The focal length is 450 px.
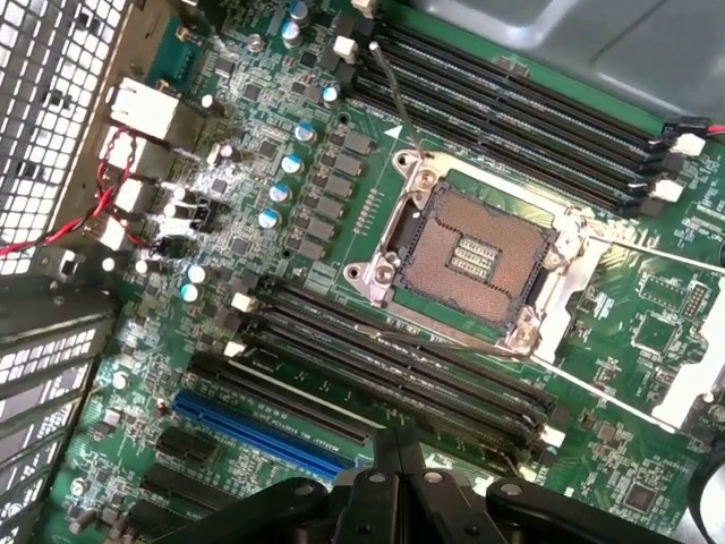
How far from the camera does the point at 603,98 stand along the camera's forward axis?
0.197m

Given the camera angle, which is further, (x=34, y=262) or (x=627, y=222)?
(x=627, y=222)

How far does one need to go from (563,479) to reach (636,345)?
0.073 metres

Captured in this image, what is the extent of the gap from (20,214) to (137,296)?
0.064m

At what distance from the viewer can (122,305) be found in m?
0.213

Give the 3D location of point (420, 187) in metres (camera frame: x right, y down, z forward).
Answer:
(0.026, -0.040, 0.198)

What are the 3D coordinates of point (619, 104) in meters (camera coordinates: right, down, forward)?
(0.115, -0.077, 0.197)

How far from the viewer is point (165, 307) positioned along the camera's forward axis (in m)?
0.212

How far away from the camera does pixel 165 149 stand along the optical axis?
195 mm

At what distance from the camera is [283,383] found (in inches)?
7.07

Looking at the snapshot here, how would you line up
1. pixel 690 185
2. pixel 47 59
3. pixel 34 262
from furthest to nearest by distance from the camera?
pixel 690 185
pixel 34 262
pixel 47 59

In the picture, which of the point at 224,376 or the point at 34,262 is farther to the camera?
the point at 224,376

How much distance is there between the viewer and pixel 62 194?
0.172 meters

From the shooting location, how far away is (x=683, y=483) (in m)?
0.210

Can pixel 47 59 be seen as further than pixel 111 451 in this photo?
No

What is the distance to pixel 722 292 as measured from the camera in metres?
0.159

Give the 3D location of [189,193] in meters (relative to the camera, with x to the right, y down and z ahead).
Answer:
(-0.078, -0.038, 0.201)

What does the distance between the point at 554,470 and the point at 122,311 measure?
0.726ft

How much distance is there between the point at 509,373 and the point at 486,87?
0.427ft

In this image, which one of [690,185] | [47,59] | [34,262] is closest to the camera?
[47,59]

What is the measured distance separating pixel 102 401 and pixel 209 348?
60 mm

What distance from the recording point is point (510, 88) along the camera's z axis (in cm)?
19.6

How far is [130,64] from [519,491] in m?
0.202
